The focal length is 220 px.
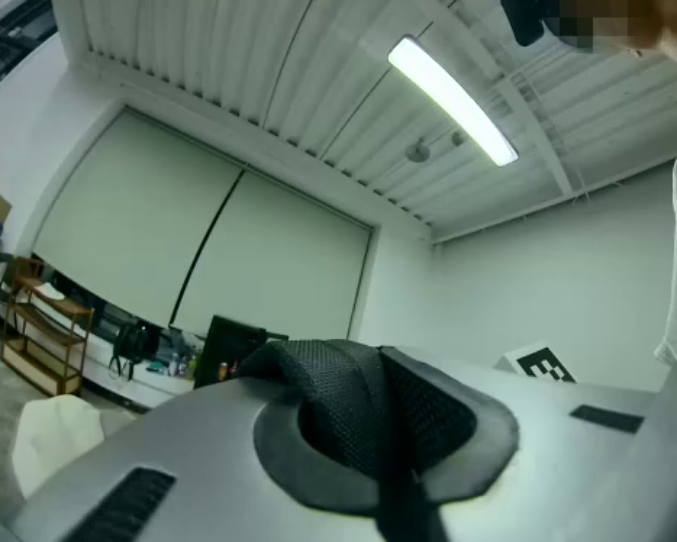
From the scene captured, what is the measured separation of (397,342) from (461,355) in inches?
29.47

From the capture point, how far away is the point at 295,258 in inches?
92.83

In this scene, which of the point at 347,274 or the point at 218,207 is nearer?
the point at 218,207

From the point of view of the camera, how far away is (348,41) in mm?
1031

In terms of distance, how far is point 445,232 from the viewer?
2771 millimetres

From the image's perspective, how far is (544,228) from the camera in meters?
1.67

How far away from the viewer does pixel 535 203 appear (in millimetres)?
1649

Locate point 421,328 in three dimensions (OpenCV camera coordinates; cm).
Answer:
(104.5, 76.8, 270.3)

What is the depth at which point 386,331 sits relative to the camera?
2.48 m

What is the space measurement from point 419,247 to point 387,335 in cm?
131.2

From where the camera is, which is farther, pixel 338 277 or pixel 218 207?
pixel 338 277

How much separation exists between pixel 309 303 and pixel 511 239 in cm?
238.3

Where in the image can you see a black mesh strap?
(354, 407)

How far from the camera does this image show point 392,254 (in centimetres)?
269.1

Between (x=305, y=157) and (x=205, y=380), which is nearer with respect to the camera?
(x=205, y=380)

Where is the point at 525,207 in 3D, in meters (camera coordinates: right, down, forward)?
(1.983, -0.629, 1.756)

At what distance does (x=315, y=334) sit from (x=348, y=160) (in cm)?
190.2

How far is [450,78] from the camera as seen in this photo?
2.675 feet
